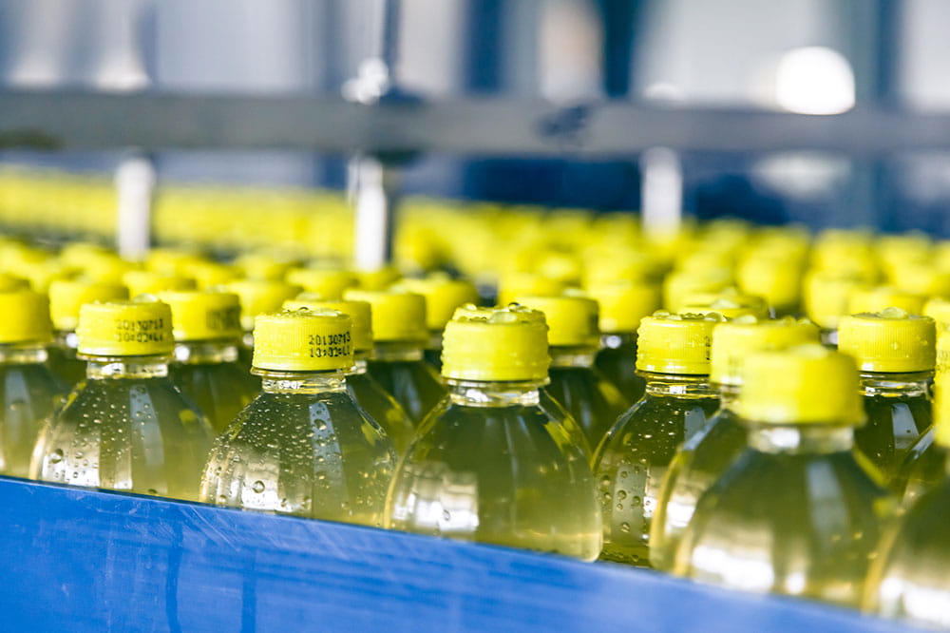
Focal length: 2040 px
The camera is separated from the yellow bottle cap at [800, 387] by 20.2in.
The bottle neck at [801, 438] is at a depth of 21.0in.
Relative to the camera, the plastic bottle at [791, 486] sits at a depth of 20.9in.
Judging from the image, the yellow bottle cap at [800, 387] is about 1.1in long.
